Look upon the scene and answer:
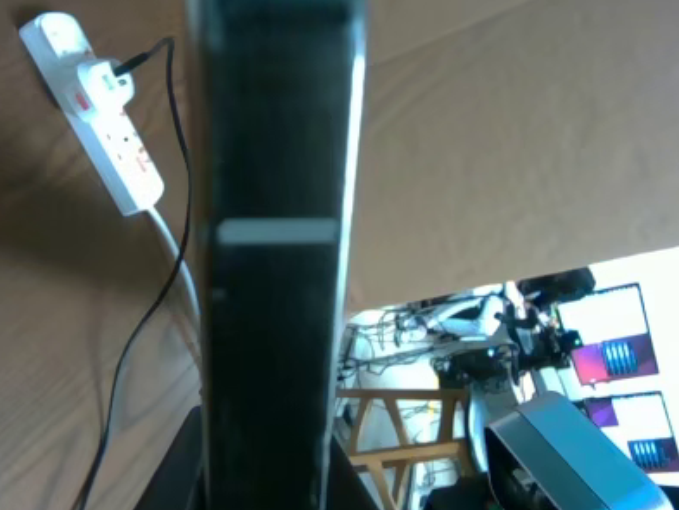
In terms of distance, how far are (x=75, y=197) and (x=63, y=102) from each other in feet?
0.305

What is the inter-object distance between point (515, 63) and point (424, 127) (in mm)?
155

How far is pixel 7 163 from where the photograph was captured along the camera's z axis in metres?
0.442

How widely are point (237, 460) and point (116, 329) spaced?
49.6cm

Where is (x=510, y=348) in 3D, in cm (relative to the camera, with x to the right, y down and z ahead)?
(69.0, 38.1, 240.9)

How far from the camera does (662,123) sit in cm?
79.3

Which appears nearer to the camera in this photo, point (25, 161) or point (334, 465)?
point (334, 465)

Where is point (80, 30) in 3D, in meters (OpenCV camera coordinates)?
(-0.254, -0.221, 0.517)

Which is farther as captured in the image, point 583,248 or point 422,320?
point 422,320

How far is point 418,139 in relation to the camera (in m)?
0.894

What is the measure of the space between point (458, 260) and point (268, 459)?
3.045ft

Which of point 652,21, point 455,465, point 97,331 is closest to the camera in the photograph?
point 97,331

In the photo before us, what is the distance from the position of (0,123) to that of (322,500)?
49.4 cm

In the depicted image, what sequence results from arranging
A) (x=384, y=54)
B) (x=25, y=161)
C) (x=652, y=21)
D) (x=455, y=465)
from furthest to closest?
(x=455, y=465) → (x=384, y=54) → (x=652, y=21) → (x=25, y=161)

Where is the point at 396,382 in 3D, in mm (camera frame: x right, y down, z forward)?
(306, 710, 3209)

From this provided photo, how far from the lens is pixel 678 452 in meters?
3.015

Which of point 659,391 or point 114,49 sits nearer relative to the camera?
point 114,49

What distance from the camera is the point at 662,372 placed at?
9.356 ft

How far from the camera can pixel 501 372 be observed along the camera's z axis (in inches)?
92.85

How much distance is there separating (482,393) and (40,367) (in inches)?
82.52

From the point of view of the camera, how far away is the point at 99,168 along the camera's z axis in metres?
0.532

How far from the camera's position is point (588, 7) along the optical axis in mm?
755

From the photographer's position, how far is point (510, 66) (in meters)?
0.813
